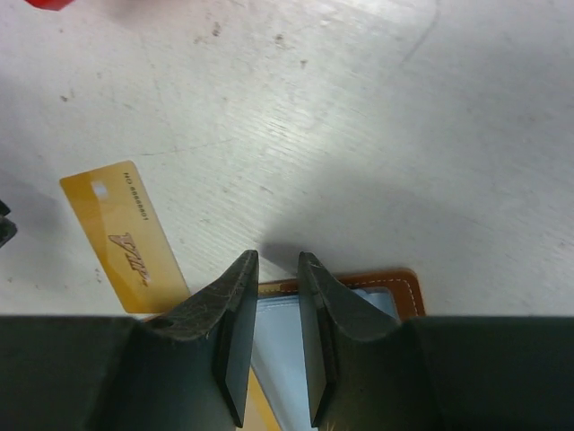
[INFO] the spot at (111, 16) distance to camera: 135 mm
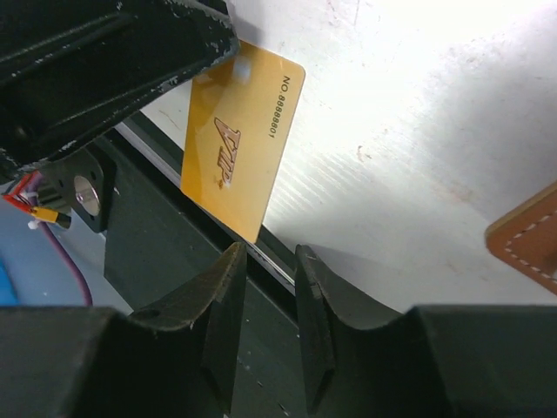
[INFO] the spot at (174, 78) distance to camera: 115 mm
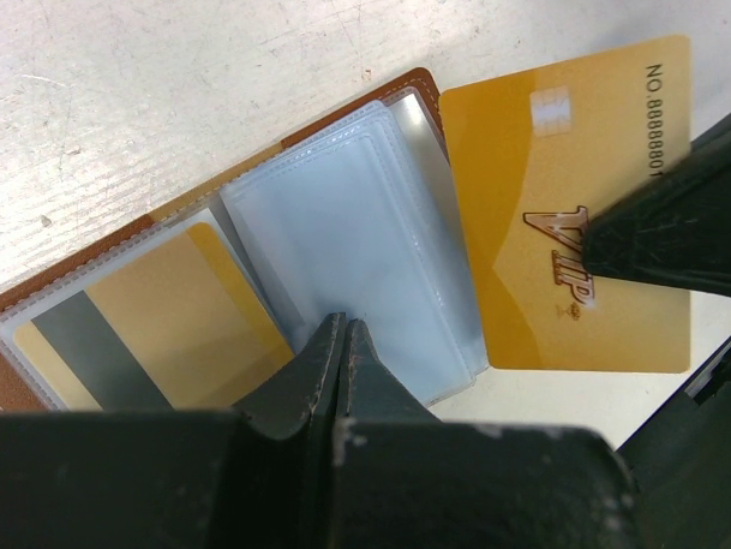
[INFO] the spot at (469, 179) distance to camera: 125 mm
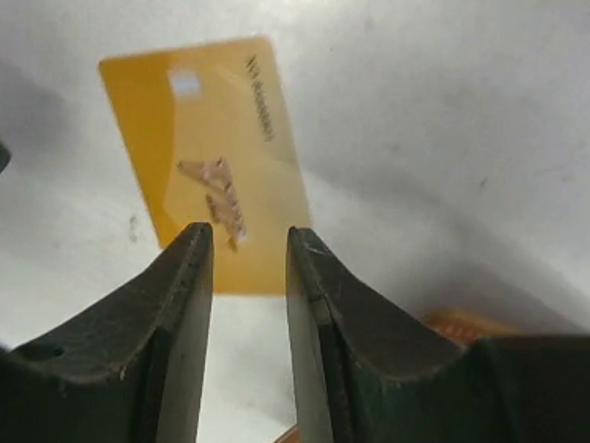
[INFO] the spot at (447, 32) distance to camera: 146 mm
